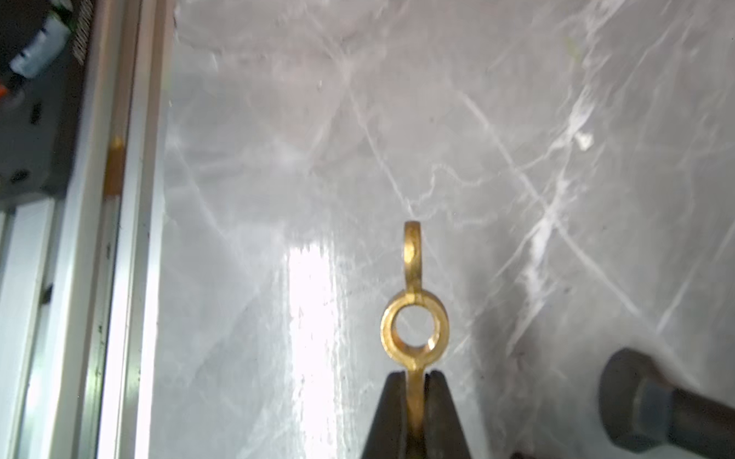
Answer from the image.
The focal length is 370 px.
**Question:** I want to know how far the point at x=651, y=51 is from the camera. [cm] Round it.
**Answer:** Roughly 14 centimeters

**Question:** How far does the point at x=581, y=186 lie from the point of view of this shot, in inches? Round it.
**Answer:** Roughly 5 inches

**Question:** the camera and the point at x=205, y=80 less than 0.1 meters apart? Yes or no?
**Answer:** No

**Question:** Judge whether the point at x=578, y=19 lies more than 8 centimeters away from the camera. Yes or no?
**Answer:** Yes

